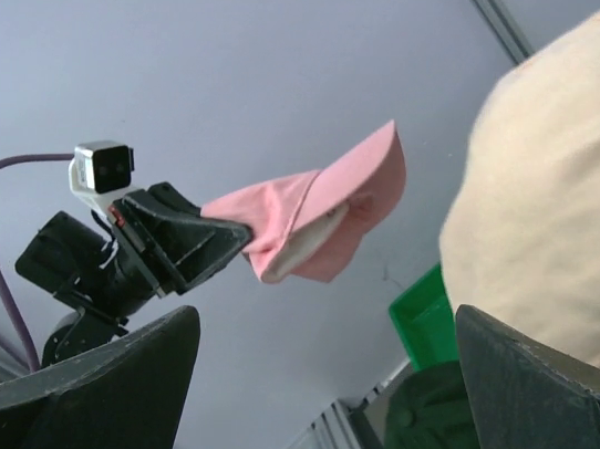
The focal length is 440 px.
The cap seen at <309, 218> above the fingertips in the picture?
Yes.

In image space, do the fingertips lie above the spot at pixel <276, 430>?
Yes.

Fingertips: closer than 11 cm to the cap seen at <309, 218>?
No.

